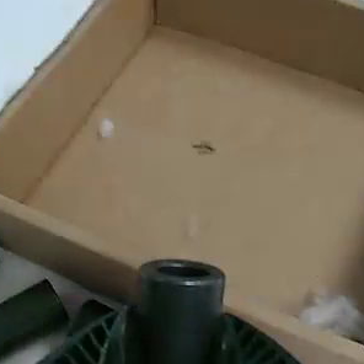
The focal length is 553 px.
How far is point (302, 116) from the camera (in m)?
0.267
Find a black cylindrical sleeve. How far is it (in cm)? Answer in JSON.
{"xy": [177, 298], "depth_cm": 11.9}
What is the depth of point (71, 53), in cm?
23.8
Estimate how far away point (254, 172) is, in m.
0.251
